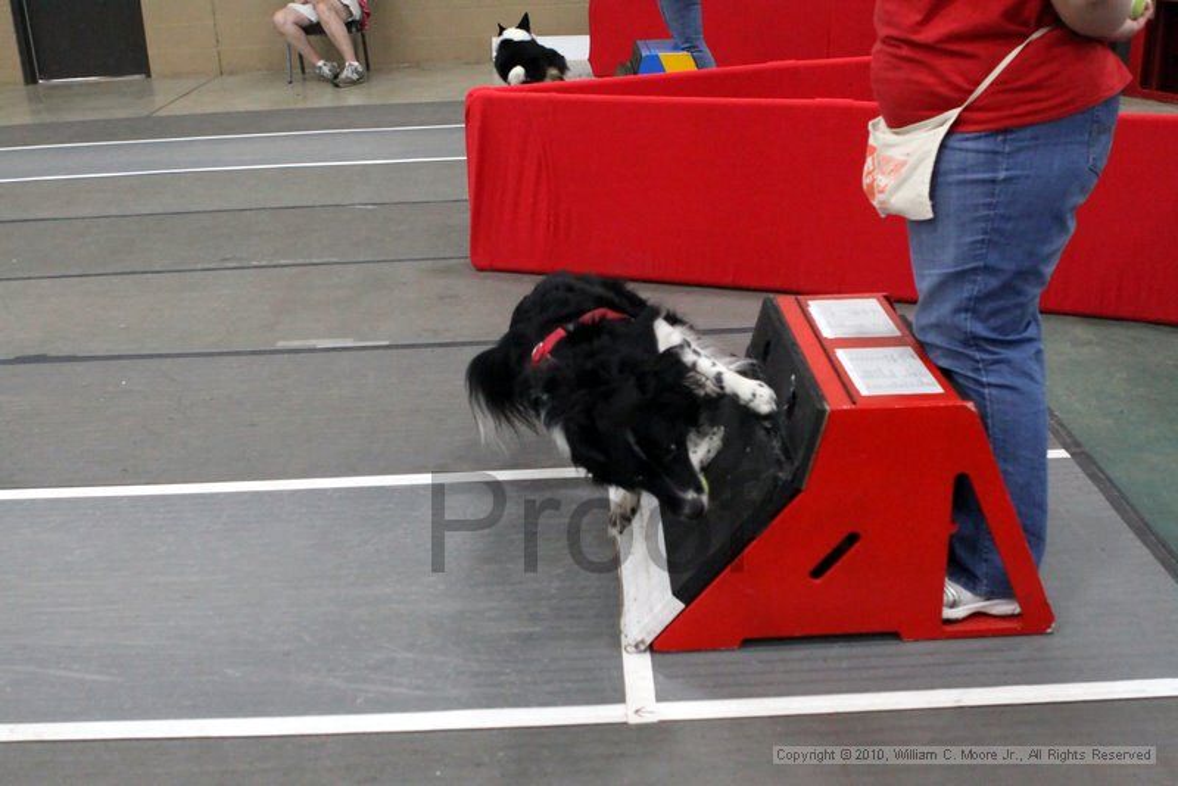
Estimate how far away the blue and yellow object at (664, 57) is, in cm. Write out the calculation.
Edge pixels: (631, 61), (692, 57)
True size ≈ 36.2 cm
Apparent size = sqrt((692 - 631)^2 + (61 - 57)^2) = 61 px
Focal length ≈ 1040 px
Distance = focal length * true size / apparent size = 1040 * 36.2 / 61 = 617.2 cm
